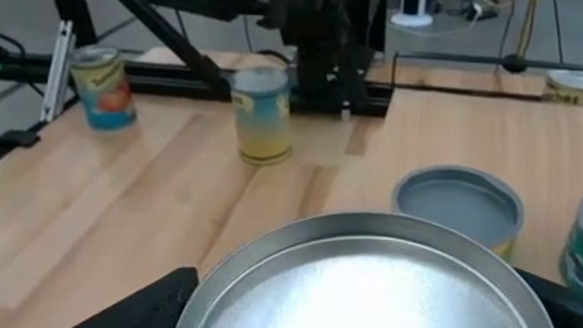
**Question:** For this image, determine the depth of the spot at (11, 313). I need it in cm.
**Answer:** about 42.4 centimeters

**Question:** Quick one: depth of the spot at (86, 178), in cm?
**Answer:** about 58.9 centimeters

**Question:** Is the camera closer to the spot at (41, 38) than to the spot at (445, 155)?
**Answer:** no

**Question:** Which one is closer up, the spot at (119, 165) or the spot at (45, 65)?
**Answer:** the spot at (119, 165)

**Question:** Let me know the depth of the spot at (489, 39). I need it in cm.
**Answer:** about 311.3 centimeters

